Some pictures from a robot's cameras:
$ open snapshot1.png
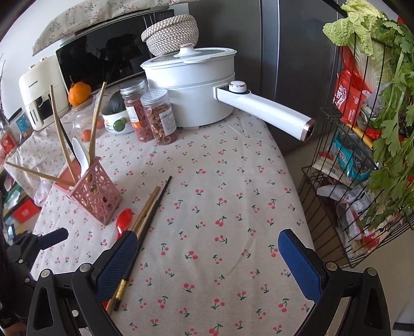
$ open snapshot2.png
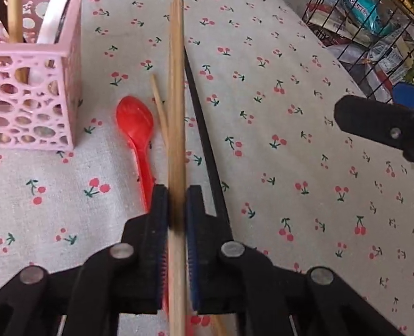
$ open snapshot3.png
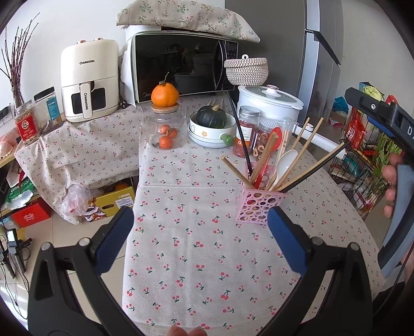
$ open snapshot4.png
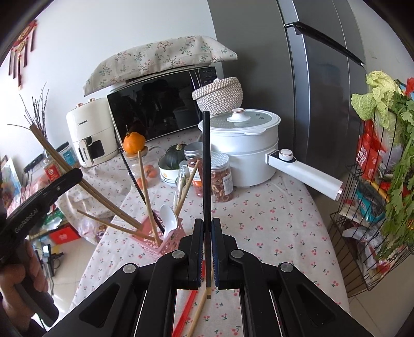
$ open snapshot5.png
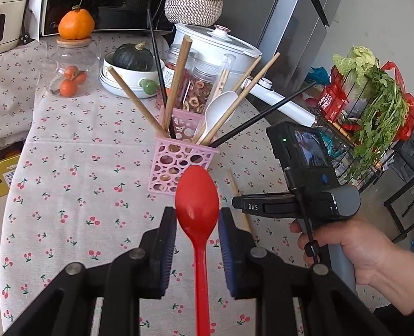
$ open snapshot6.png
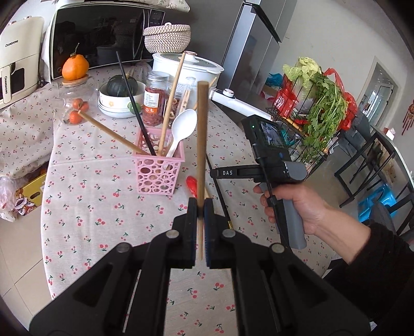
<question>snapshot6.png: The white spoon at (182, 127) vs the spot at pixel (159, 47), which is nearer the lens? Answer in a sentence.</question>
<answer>Of the white spoon at (182, 127) and the spot at pixel (159, 47), the camera is closer to the white spoon at (182, 127).</answer>
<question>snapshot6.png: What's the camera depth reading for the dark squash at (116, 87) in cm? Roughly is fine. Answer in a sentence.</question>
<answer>In camera coordinates, the dark squash at (116, 87) has a depth of 37 cm.</answer>
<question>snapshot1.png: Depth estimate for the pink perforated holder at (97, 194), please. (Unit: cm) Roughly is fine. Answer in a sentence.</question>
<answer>Measured from the camera, the pink perforated holder at (97, 194) is 22 cm away.</answer>
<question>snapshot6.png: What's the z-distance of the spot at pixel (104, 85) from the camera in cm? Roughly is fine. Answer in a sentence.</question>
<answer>From where the picture was taken, the spot at pixel (104, 85) is about 38 cm away.</answer>
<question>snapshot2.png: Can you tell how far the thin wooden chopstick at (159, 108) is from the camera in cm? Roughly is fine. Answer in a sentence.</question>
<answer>From the lens, the thin wooden chopstick at (159, 108) is about 22 cm away.</answer>
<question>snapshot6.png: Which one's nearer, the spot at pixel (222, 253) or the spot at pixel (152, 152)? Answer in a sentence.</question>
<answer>Measured from the camera, the closer of the spot at pixel (222, 253) and the spot at pixel (152, 152) is the spot at pixel (222, 253).</answer>
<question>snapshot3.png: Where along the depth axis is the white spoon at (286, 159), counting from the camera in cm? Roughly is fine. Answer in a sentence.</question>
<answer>Seen from the camera, the white spoon at (286, 159) lies at a depth of 25 cm.</answer>
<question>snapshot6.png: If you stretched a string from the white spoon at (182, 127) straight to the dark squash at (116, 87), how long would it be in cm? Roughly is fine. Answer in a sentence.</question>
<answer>A string stretched from the white spoon at (182, 127) to the dark squash at (116, 87) would measure 29 cm.</answer>
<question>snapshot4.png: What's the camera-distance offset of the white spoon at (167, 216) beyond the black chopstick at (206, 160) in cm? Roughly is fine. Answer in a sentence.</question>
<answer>The extra depth of the white spoon at (167, 216) over the black chopstick at (206, 160) is 13 cm.</answer>
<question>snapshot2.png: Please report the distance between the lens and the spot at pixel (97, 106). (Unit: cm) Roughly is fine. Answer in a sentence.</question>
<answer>The estimated depth of the spot at pixel (97, 106) from the camera is 20 cm.</answer>
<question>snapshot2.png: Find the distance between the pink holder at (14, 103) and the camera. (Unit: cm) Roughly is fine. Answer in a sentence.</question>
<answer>The z-distance from the camera to the pink holder at (14, 103) is 13 cm.</answer>
